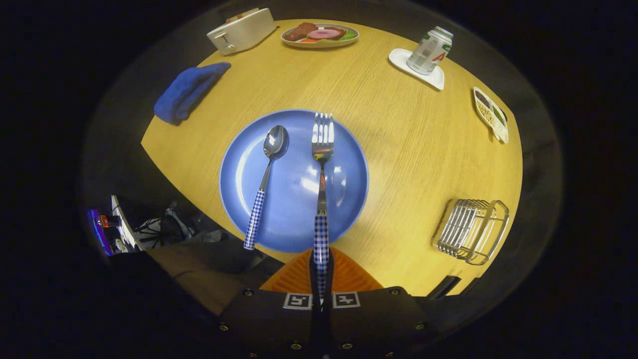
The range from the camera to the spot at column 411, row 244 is 9 in.
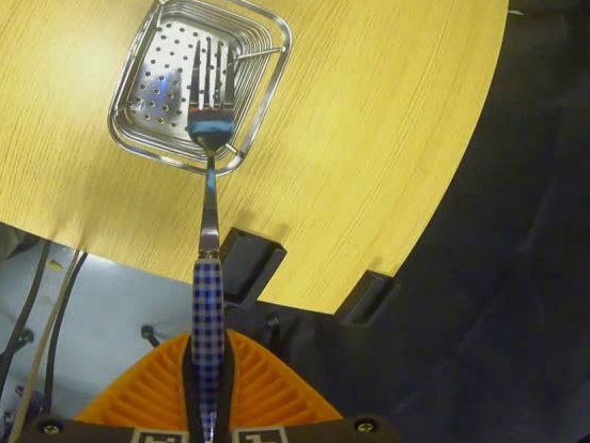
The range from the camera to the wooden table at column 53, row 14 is 7 in.
